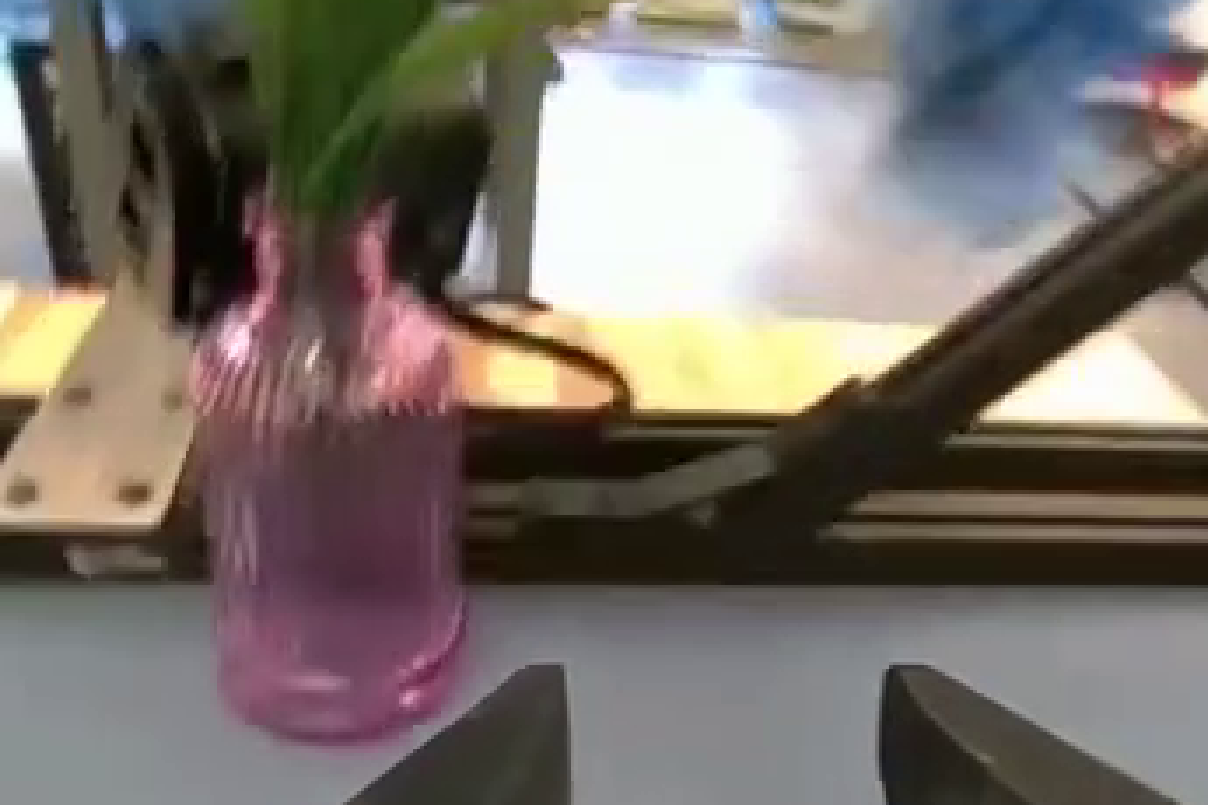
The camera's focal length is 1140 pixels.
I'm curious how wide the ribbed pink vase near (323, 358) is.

Probably around 0.061 m.

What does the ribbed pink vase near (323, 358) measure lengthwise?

close to 0.125 m

